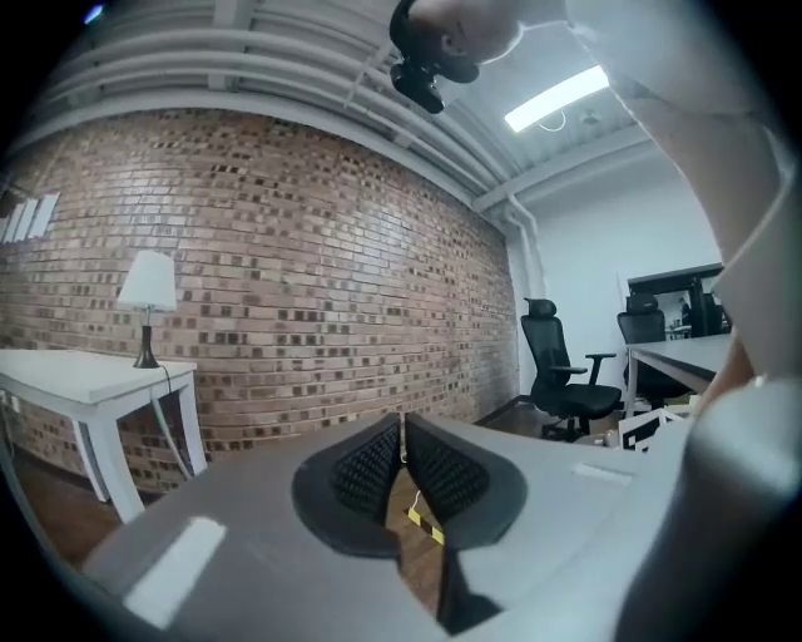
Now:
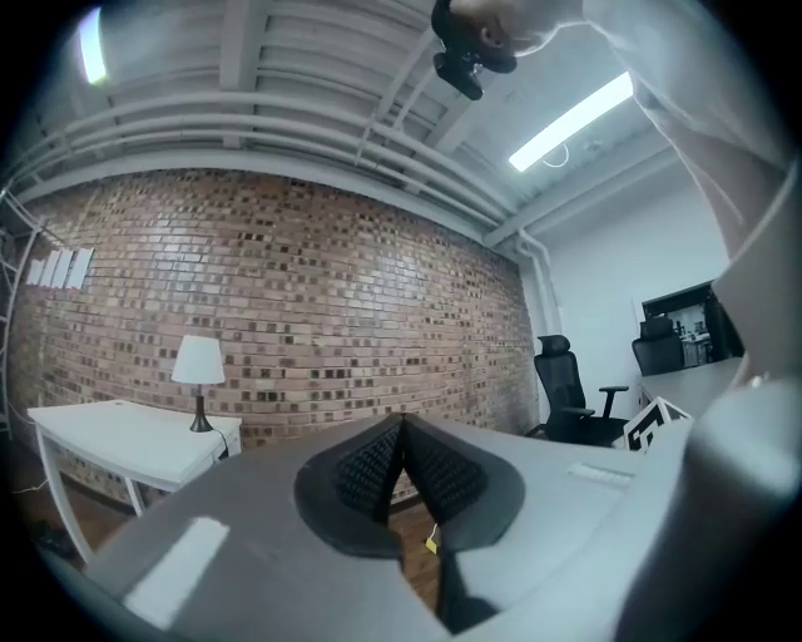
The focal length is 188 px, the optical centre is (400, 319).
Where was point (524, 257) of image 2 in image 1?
[511, 227]
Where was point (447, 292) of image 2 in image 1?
[433, 247]
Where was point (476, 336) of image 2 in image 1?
[461, 296]
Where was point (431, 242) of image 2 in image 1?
[419, 195]
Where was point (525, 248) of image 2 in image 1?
[513, 217]
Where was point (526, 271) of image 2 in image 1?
[513, 242]
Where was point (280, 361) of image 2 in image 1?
[243, 298]
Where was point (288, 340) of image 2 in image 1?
[255, 275]
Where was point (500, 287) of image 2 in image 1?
[486, 253]
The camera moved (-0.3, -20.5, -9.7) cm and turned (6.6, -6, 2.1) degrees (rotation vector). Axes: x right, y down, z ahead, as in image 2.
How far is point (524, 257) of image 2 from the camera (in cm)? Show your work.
Match in image 1: (511, 227)
Lens distortion: too large to triangulate
Estimated depth ≈ 246.0 cm
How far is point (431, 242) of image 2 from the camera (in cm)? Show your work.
Match in image 1: (419, 195)
Lens distortion: too large to triangulate
Estimated depth ≈ 165.2 cm
